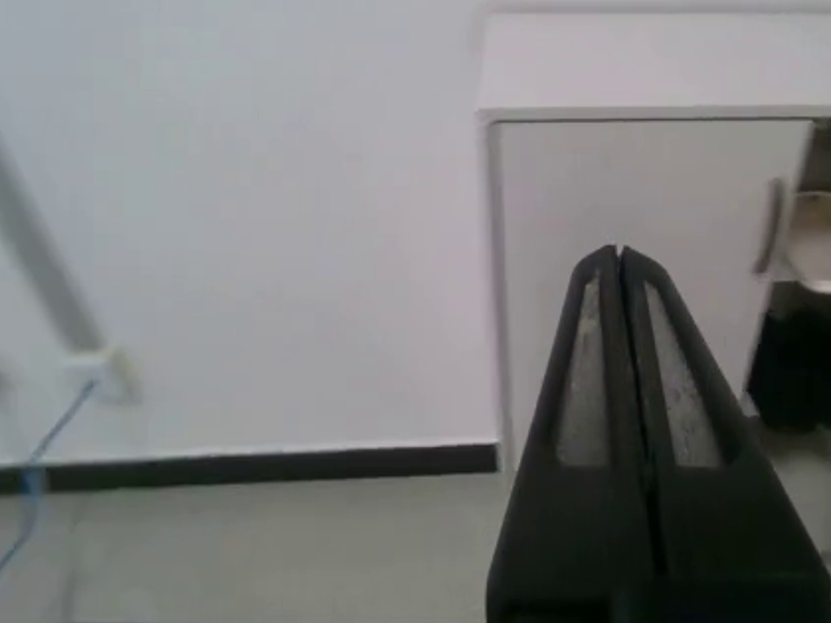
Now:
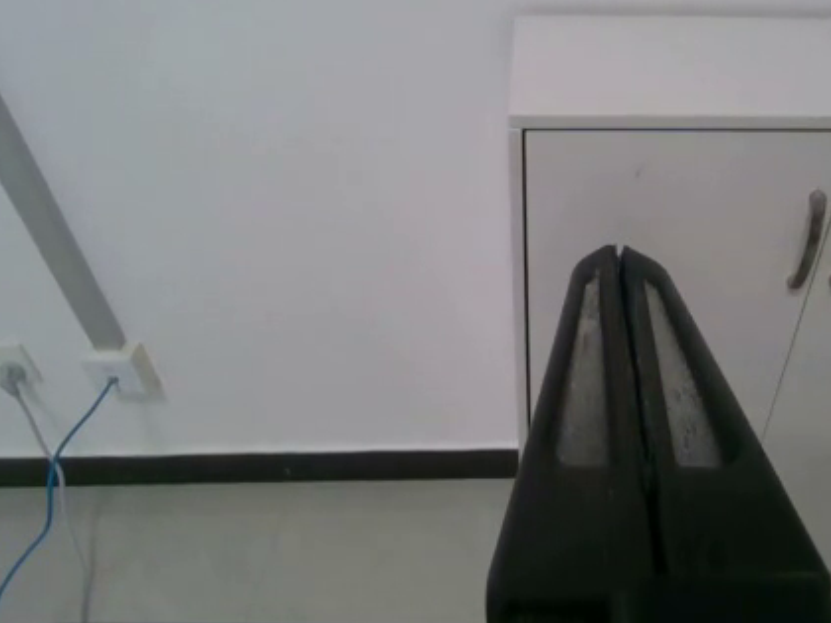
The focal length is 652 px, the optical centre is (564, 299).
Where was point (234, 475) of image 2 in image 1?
[215, 477]
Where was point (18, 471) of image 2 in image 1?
out of view
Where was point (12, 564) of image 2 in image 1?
out of view
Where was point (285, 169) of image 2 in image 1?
[261, 168]
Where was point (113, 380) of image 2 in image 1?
[91, 384]
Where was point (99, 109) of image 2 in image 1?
[72, 111]
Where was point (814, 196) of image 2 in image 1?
[773, 183]
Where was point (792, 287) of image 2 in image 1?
[756, 272]
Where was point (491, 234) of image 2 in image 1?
[468, 229]
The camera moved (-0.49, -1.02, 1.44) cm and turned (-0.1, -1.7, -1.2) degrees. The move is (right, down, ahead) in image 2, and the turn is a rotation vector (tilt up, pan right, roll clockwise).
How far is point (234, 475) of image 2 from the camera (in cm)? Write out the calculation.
In image 1: (215, 477)
Lens distortion: small
Corrected for the turn = (215, 477) rotated by (0.1, 1.7, 1.2) degrees = (236, 466)
Parallax in y = 466 - 475 = -9 px, too small to triangulate
Depth ~ 100.0 cm
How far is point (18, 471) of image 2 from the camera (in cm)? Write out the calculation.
In image 1: out of view, so can't triangulate
Depth ~ 98.2 cm
